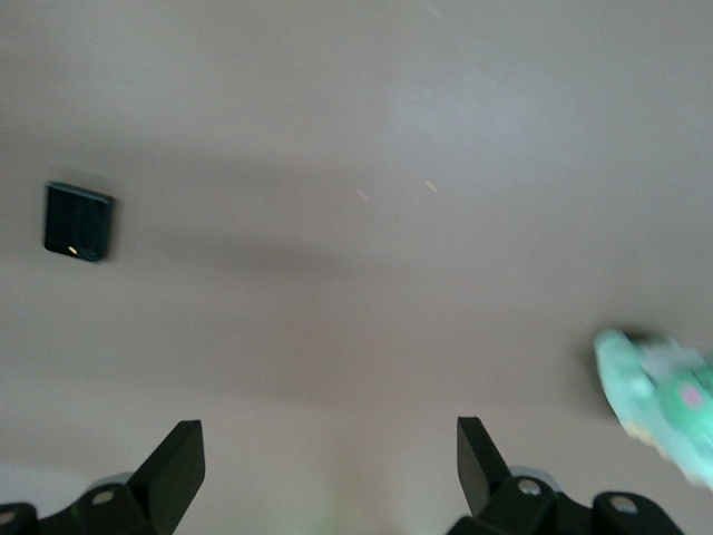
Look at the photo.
- Point to a green plush toy, then give the depth in mm.
- x=661, y=398, 436 mm
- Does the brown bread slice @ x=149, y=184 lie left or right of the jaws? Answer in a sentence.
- There isn't a brown bread slice in this view.
